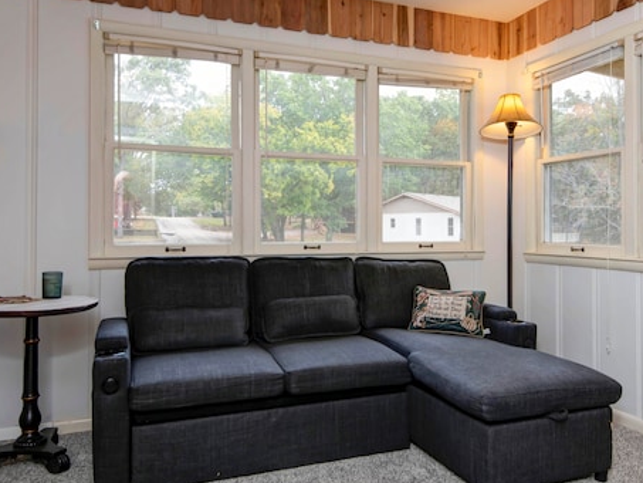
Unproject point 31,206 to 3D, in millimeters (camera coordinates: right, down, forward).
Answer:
(-1592, -196, 3124)

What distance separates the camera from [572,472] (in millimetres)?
2288

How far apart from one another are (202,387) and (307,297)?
3.25ft

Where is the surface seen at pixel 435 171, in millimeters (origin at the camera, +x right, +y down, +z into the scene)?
(856, -529, 3972)

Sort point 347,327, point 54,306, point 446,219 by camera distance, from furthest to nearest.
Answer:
point 446,219, point 347,327, point 54,306

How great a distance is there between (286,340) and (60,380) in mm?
1277

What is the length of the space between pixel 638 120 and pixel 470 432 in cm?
208

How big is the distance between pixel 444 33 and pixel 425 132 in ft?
2.47

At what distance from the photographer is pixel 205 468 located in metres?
2.48

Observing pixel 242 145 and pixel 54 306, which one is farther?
pixel 242 145

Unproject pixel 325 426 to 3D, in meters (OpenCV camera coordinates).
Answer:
(0.03, 0.89, 2.64)

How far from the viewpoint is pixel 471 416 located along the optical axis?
227 centimetres

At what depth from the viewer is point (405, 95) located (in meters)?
3.88

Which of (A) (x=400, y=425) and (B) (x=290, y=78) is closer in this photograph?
(A) (x=400, y=425)

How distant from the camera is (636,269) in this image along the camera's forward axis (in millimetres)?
2958

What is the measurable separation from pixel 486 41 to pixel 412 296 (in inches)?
82.2

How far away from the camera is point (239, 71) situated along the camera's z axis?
348 centimetres

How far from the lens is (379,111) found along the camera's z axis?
3.81 m

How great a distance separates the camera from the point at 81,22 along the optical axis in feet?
10.4

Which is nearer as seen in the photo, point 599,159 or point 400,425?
point 400,425

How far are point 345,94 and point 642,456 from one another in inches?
110

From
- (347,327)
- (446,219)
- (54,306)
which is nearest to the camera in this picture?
(54,306)

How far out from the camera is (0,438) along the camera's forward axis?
3077mm
